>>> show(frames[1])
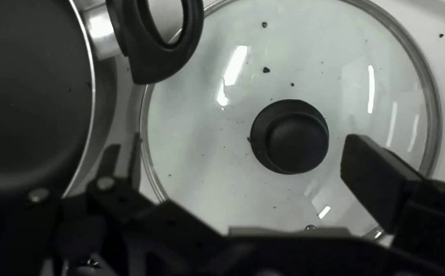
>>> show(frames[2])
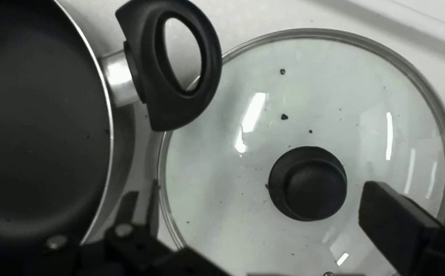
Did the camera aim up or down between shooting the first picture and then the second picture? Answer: up
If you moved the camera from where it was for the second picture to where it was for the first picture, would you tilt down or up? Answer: down
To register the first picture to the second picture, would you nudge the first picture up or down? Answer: down
